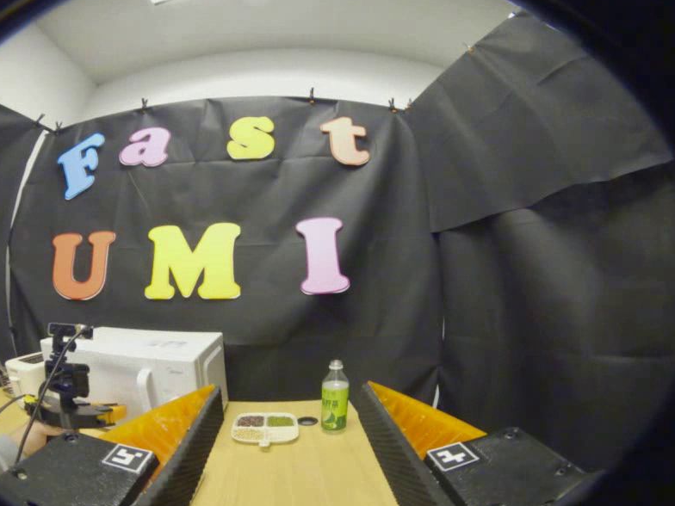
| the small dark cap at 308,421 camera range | 0.579 m |
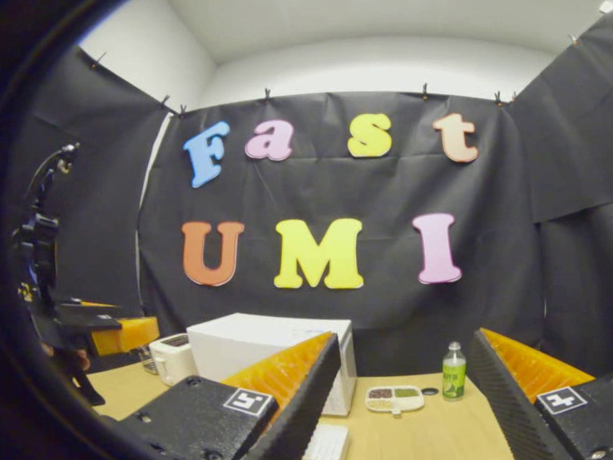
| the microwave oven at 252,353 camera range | 0.574 m |
